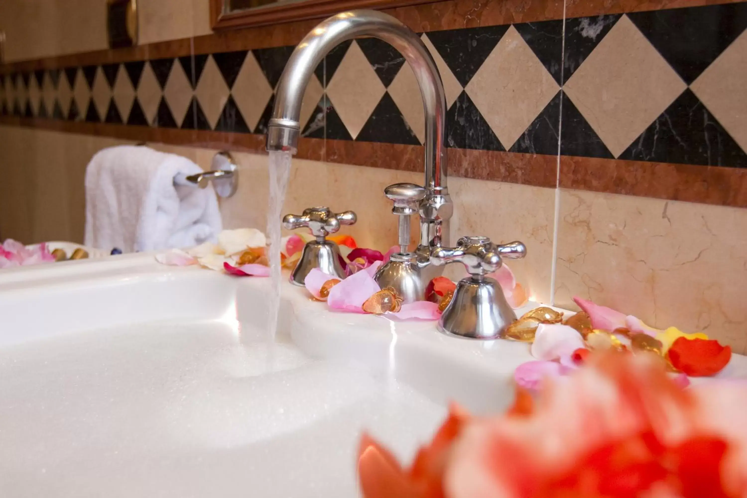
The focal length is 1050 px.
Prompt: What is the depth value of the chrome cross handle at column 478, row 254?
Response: Roughly 88.0 cm from the viewpoint.

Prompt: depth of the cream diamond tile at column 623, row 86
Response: Looks like 87.5 cm.

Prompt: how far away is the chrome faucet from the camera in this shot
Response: Depth: 96.3 cm.

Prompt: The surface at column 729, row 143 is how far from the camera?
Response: Around 81.8 cm.

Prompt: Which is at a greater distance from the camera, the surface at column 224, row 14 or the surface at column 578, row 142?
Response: The surface at column 224, row 14 is the farther one.

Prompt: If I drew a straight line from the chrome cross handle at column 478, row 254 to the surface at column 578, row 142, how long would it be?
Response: Straight line: 13.6 cm.

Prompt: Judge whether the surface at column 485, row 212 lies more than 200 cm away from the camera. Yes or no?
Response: No

